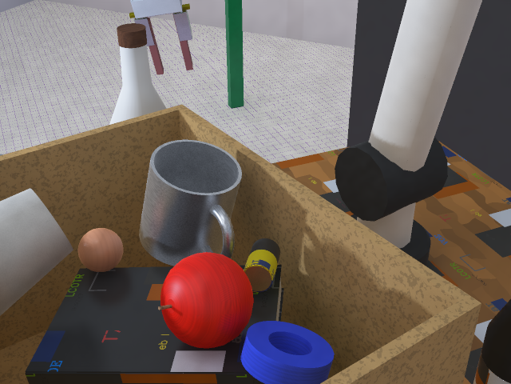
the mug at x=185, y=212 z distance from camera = 56.2 cm
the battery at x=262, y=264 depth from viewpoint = 53.1 cm
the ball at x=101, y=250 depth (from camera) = 57.0 cm
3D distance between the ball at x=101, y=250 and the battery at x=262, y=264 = 14.6 cm
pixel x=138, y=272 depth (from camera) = 58.7 cm
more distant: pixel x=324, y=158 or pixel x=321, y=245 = Pixel x=324, y=158
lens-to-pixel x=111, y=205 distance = 70.5 cm
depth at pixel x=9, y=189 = 62.7 cm
